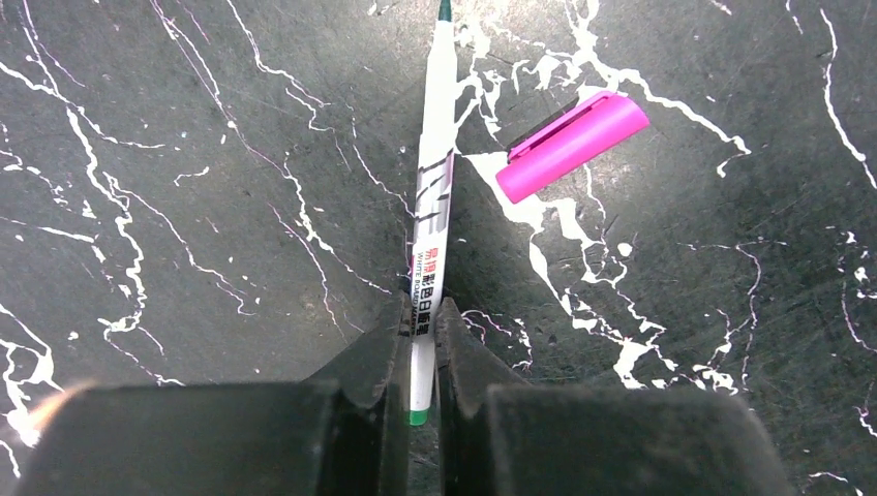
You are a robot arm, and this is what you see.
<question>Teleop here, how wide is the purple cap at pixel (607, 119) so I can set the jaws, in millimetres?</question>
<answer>Somewhere near 14 mm.</answer>
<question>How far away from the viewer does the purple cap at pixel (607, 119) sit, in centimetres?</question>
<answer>Roughly 11.8 cm from the viewpoint.</answer>
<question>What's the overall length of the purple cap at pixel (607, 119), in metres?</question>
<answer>Approximately 0.041 m.</answer>
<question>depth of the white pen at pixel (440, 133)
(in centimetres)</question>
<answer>It's 12.2 cm away.</answer>
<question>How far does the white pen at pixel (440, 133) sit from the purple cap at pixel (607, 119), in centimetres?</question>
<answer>~4.5 cm</answer>
